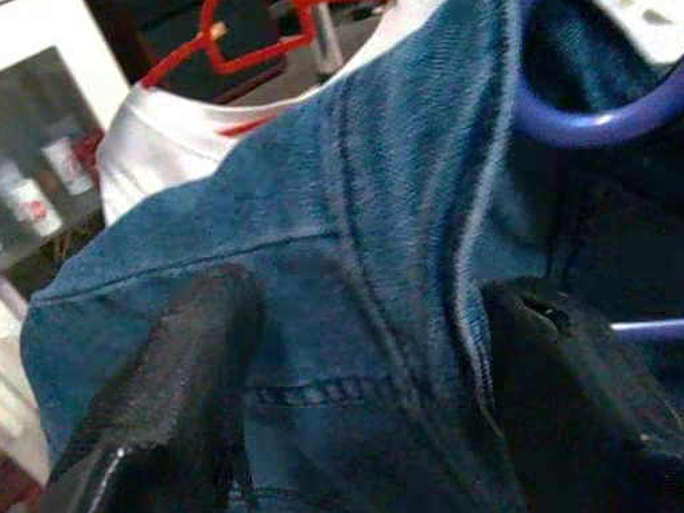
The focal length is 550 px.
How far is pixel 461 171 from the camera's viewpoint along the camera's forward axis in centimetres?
8.4

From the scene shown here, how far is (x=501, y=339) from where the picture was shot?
90mm

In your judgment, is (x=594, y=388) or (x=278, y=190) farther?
(x=278, y=190)

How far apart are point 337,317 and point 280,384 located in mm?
27

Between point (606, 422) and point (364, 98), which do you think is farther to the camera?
point (364, 98)

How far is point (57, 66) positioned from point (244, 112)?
0.41 meters

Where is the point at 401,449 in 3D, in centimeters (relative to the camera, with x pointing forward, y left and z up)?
(11.2, -1.2, -3.9)

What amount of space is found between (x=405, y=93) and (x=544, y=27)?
0.03 m

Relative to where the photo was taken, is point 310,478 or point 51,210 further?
point 51,210

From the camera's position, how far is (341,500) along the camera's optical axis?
14.0 cm

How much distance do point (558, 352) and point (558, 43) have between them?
52 mm

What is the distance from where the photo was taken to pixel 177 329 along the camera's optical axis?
0.08 meters

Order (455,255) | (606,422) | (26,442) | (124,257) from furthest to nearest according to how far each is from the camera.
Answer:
(26,442) > (124,257) > (455,255) > (606,422)

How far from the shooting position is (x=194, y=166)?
1.345 feet

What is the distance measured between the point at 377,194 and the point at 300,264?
0.072 ft

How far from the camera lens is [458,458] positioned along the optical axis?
101mm

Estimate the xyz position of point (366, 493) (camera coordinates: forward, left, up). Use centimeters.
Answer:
(13.1, -0.6, -5.7)

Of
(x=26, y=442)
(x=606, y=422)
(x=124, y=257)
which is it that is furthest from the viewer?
(x=26, y=442)

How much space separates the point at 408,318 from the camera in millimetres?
92

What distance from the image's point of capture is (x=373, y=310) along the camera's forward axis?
9.8 cm

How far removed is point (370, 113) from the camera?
96 millimetres

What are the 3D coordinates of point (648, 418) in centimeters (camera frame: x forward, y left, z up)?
(6.3, -3.5, -1.8)
